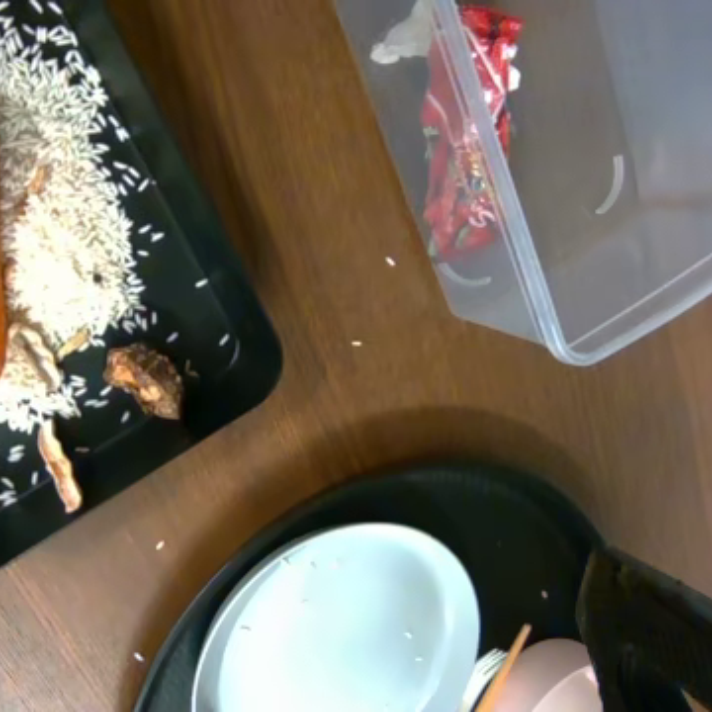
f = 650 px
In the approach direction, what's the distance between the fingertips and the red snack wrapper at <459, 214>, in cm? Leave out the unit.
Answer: 23.7
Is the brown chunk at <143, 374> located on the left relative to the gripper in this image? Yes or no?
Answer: yes
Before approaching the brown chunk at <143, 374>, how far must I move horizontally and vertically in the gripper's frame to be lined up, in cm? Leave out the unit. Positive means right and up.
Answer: -6.2, -7.0
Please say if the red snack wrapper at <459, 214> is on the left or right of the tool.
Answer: right
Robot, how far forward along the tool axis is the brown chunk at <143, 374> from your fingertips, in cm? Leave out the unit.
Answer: 20.1
